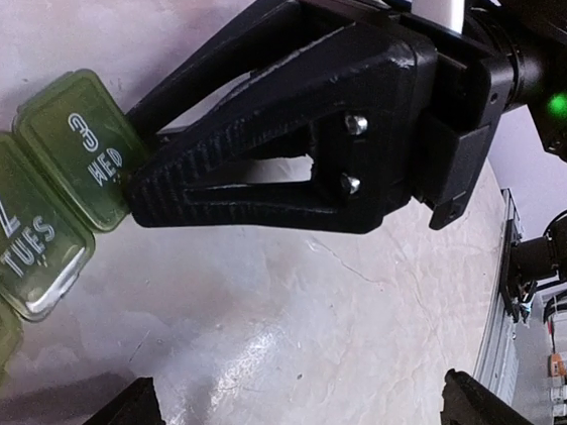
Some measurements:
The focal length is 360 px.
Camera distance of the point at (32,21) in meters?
The point at (32,21) sits 0.099 metres from the camera.
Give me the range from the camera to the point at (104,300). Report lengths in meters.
The camera's distance to the point at (104,300) comes out to 0.098 metres.
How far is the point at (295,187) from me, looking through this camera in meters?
The depth at the point at (295,187) is 0.107 metres.
